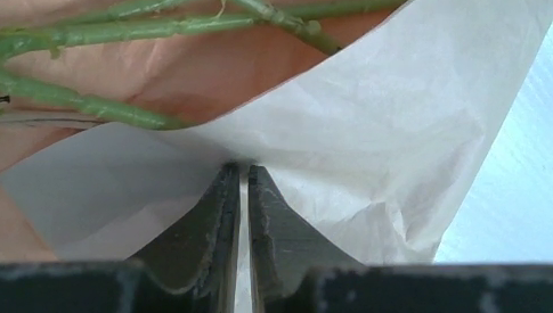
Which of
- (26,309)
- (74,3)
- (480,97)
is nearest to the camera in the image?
(26,309)

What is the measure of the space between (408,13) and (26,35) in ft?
0.35

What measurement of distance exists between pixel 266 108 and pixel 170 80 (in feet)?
0.09

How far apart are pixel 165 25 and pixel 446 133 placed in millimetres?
107

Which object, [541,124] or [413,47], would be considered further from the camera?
[541,124]

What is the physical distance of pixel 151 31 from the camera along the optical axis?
4.67 inches

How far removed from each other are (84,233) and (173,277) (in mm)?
76

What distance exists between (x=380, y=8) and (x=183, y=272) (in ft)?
0.36

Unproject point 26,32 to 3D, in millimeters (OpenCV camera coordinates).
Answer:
(-56, -28, 103)

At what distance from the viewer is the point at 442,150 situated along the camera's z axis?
18.2cm

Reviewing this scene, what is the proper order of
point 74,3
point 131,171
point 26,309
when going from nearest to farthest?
point 26,309 → point 74,3 → point 131,171

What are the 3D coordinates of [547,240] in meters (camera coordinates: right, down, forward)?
(0.148, 0.045, 0.281)

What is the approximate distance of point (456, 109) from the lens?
0.17 meters

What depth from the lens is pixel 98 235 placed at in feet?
0.45

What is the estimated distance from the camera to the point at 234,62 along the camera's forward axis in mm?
135

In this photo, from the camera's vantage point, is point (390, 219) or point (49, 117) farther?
point (390, 219)

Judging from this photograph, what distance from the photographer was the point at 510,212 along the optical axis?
0.25 meters

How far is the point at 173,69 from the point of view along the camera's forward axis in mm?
130

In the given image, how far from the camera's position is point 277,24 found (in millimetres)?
135

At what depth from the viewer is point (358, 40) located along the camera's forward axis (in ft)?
0.46

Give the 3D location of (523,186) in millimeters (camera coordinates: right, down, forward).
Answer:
(119, 14, 246)

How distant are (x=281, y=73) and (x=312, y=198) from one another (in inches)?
1.80

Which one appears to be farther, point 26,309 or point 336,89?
point 336,89
